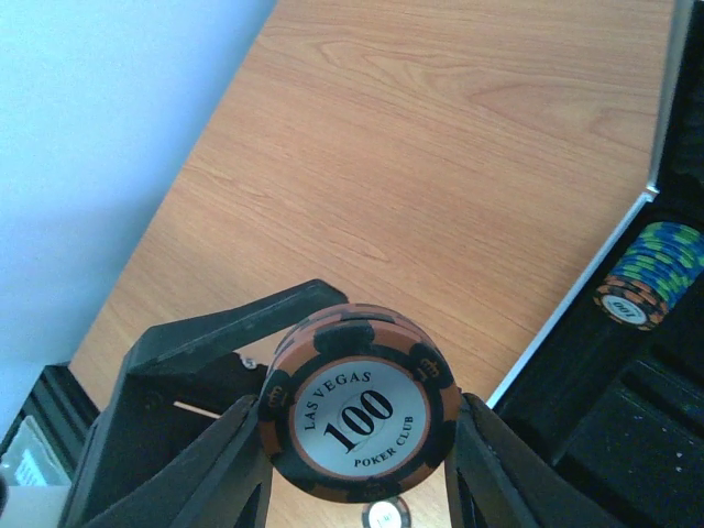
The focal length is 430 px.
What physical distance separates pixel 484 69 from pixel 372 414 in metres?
0.387

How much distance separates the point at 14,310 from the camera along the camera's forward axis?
21.06 inches

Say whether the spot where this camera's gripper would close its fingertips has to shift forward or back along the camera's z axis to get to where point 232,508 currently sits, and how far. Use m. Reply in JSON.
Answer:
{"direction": "back", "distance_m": 0.024}

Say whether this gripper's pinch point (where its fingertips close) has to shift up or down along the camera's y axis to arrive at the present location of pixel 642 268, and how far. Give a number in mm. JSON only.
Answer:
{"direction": "up", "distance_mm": 30}

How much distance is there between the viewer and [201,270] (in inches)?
19.34

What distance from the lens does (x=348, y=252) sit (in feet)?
1.344

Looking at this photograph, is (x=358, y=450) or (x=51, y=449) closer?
(x=358, y=450)

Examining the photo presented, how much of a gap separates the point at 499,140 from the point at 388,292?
0.162 metres

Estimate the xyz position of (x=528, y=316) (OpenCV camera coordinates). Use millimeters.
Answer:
(133, 40, 325)

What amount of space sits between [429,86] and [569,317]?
9.83 inches

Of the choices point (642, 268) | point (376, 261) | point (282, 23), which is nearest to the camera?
point (642, 268)

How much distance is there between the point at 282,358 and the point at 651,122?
35.6 cm

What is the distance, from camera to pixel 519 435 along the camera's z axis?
0.297m

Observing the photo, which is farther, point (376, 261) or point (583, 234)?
point (376, 261)

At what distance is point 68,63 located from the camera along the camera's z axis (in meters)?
0.463

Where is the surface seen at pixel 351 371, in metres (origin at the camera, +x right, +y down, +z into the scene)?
(0.000, 0.020, 0.081)

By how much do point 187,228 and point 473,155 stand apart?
341 mm

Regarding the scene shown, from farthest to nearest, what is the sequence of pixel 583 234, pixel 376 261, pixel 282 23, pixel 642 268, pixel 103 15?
pixel 282 23, pixel 103 15, pixel 376 261, pixel 583 234, pixel 642 268

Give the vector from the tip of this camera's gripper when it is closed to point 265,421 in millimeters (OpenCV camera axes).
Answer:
(-18, -3, -13)

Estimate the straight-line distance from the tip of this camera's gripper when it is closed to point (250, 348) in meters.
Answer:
0.350

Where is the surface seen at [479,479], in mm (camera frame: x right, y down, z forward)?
(22, 38, 76)

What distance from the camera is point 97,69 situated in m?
0.485

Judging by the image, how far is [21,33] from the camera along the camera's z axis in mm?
424

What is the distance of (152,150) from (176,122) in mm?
50

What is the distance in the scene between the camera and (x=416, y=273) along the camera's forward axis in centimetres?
37.4

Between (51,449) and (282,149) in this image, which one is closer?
(282,149)

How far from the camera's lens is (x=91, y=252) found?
1.888ft
